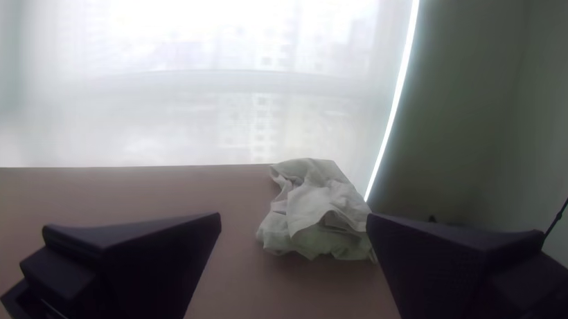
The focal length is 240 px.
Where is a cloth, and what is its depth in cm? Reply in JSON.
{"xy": [314, 222], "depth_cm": 32.0}
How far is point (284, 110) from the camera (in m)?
0.70
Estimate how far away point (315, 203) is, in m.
0.36
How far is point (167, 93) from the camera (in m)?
0.59
